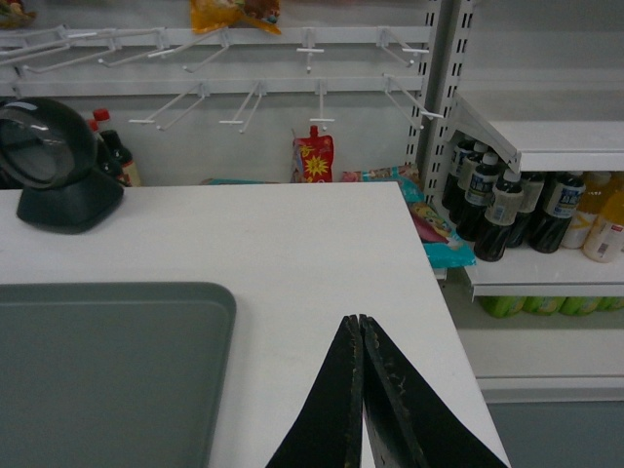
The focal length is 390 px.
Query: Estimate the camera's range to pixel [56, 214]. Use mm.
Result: 425 mm.
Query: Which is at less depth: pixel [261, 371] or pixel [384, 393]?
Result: Pixel [384, 393], I think.
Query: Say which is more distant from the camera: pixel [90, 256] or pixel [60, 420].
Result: Pixel [90, 256] is further.
